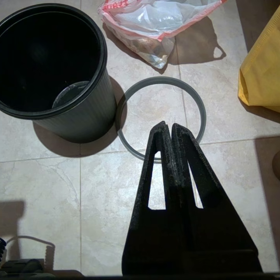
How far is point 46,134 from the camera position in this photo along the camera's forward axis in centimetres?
73.6

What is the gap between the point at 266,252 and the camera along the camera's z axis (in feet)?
1.948

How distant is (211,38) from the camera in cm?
77.0

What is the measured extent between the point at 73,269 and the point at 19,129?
419 mm

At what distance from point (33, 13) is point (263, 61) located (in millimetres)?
524

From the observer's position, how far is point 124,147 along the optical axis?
70.4 centimetres

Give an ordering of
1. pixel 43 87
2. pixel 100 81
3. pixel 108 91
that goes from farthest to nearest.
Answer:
pixel 43 87 > pixel 108 91 > pixel 100 81

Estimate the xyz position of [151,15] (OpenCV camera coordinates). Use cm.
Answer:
(3.1, -33.3, 66.7)

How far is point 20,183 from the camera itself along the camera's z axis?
70.2cm

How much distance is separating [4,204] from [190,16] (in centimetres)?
69.3

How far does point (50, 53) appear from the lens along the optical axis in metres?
0.638

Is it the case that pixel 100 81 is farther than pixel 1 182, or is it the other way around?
pixel 1 182

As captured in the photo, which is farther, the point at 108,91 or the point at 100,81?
the point at 108,91

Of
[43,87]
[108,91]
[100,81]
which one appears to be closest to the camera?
[100,81]

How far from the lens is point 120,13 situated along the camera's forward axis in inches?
27.07

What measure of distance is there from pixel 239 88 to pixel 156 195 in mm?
382

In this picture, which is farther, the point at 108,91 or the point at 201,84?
the point at 201,84

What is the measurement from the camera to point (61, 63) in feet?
2.228

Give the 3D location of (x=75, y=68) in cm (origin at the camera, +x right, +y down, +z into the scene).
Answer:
(-18.2, -20.0, 70.9)

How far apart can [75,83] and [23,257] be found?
0.494m

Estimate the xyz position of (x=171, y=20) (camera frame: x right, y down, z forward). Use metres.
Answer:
(0.081, -0.316, 0.655)

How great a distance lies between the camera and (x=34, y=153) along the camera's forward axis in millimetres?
724

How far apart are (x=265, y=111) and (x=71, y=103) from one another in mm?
533
